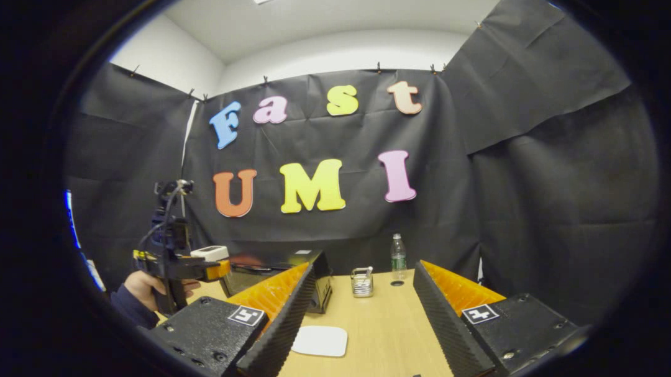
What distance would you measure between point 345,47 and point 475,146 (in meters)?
1.483

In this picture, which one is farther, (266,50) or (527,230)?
(266,50)

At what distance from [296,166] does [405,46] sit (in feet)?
5.027

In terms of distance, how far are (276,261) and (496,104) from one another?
3.796 ft

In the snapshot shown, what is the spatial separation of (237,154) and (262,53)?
4.719 ft

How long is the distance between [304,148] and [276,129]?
24.1 centimetres

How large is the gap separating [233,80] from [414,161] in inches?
73.67

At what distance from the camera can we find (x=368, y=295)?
585 mm

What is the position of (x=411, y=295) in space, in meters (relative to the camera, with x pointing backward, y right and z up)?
(-0.536, 0.239, -0.408)

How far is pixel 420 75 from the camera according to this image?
41.91 inches

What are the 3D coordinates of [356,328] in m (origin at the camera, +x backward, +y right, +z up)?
(-0.403, 0.038, -0.420)

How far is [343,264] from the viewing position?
97.0 cm

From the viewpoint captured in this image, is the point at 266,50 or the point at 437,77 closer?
the point at 437,77

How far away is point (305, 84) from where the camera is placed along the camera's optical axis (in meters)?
1.211

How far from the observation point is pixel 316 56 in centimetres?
137.3

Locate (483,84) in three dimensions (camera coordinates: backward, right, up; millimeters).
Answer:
(-656, 713, 608)

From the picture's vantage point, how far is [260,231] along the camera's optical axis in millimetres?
1050

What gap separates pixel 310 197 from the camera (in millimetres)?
1078

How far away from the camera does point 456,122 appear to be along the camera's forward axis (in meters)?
0.954

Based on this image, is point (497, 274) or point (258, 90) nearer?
point (497, 274)

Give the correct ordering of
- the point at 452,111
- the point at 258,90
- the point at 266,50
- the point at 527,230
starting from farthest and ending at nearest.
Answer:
the point at 266,50
the point at 258,90
the point at 452,111
the point at 527,230

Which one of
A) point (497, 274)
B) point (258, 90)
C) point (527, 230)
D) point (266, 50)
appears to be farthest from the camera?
point (266, 50)

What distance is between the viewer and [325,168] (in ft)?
3.621
